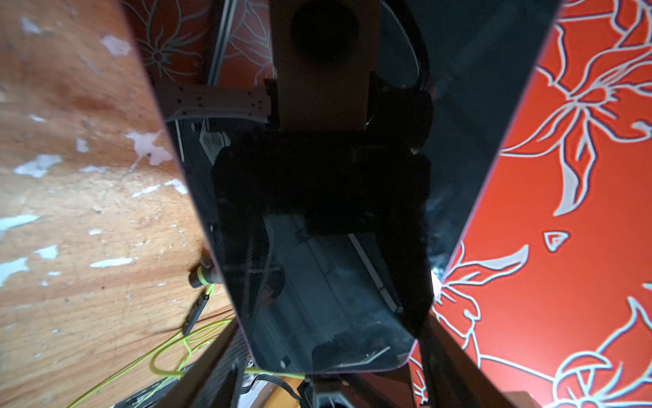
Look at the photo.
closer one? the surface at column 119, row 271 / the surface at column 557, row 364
surface at column 119, row 271

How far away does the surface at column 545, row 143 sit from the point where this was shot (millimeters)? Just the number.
464

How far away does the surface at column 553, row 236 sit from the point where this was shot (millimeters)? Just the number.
450

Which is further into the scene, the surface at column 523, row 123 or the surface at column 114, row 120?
surface at column 523, row 123

